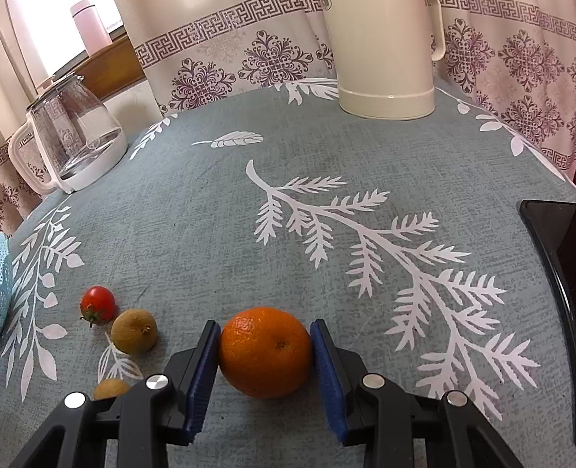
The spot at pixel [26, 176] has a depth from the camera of 12 in.
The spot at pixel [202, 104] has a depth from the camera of 21 in.
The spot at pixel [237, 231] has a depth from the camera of 8 in.
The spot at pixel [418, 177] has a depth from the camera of 8 in.
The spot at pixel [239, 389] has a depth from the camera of 4 in.
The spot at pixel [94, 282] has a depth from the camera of 8 in.
